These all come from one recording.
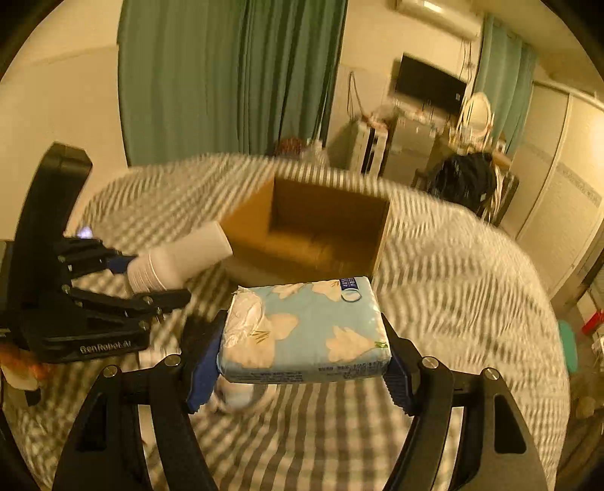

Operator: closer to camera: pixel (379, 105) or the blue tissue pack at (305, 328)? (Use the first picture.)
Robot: The blue tissue pack at (305, 328) is in front.
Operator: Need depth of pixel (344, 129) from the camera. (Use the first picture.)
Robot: It's 2028 millimeters away.
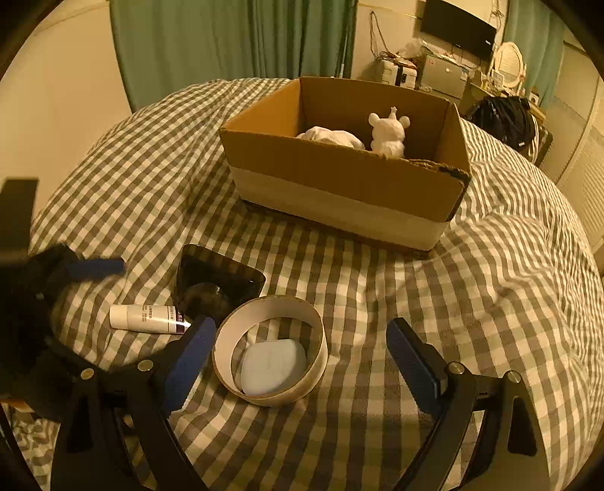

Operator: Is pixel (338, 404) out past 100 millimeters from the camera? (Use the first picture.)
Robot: yep
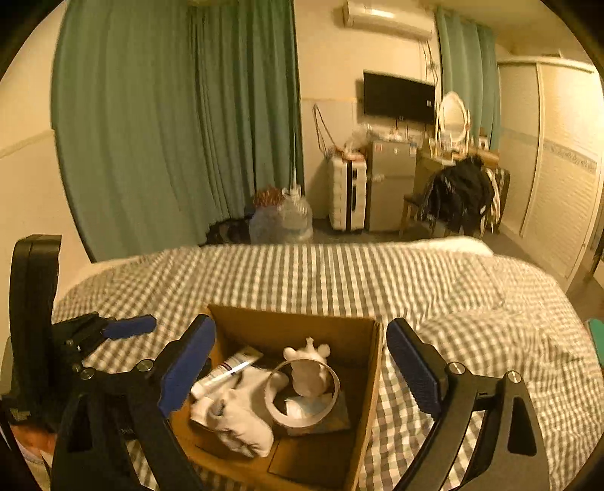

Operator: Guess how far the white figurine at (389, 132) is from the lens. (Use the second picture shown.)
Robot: Depth: 251 millimeters.
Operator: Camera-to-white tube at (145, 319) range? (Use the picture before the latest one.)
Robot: That's 146 millimeters.
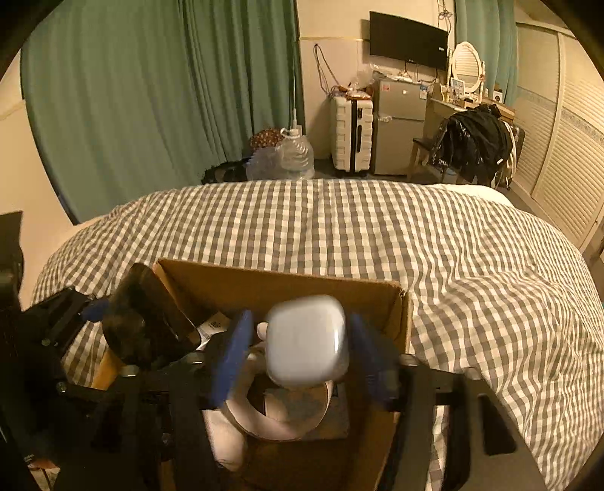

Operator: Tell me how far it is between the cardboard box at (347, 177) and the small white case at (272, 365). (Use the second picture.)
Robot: About 147 millimeters.
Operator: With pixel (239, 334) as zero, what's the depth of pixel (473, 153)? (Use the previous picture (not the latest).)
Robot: The gap is 1269 millimeters.
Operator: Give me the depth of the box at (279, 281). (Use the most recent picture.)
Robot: The camera is 162 millimeters from the box at (279, 281).
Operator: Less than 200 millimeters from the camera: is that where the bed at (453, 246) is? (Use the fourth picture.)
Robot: nope
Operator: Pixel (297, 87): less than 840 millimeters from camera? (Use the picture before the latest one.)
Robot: nope
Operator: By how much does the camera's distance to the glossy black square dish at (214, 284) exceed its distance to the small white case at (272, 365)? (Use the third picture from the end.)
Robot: Just about 25 millimeters.
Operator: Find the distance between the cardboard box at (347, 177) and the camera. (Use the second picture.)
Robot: Its depth is about 165 millimeters.
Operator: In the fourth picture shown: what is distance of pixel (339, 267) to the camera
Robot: Maybe 272 millimeters.
